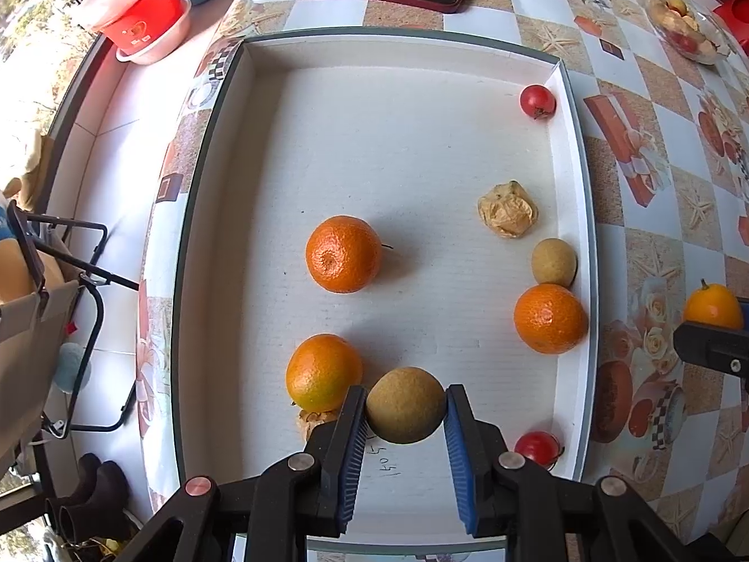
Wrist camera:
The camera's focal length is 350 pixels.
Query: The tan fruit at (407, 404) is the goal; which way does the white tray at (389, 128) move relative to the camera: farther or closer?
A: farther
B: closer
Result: B
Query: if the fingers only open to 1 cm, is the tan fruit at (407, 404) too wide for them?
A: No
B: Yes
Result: B
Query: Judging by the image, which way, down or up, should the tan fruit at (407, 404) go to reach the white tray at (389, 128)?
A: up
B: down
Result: A
